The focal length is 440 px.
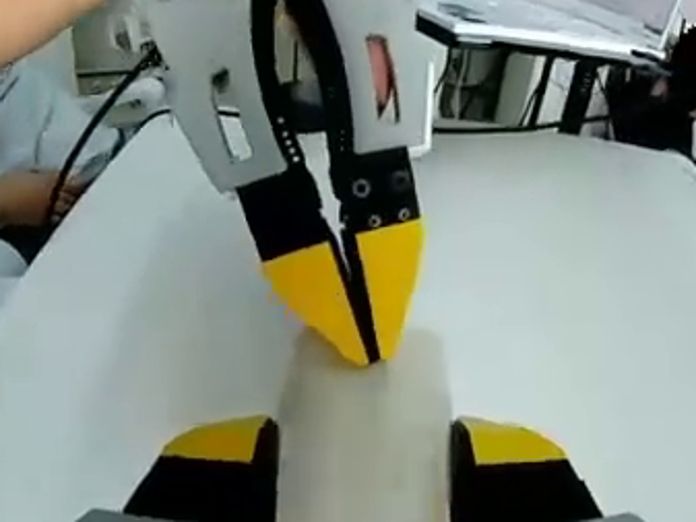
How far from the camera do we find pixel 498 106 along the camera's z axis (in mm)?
2300

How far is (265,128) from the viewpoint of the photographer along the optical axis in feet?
0.372

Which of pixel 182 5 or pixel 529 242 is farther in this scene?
pixel 529 242

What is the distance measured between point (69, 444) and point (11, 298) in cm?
10.6

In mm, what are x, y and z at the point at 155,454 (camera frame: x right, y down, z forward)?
(-74, 76, 145)

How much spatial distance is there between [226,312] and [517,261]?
0.168 metres

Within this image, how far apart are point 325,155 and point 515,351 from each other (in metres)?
0.210

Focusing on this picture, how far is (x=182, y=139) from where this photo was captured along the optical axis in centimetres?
34.2

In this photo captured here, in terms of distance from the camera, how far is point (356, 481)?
5.72 inches

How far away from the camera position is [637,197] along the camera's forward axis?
0.327 meters

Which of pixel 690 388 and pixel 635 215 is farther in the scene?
pixel 635 215

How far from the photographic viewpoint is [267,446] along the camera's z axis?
0.100 m

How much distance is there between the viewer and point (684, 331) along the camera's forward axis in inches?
8.04

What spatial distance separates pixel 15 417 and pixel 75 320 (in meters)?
0.062

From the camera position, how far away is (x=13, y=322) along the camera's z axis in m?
0.180

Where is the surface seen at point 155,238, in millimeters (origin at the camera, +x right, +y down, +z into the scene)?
(-114, -12, 242)

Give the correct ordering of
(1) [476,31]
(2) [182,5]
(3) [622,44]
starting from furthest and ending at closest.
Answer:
1. (3) [622,44]
2. (1) [476,31]
3. (2) [182,5]

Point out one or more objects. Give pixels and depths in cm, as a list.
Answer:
- white table (661, 351): 19.3 cm
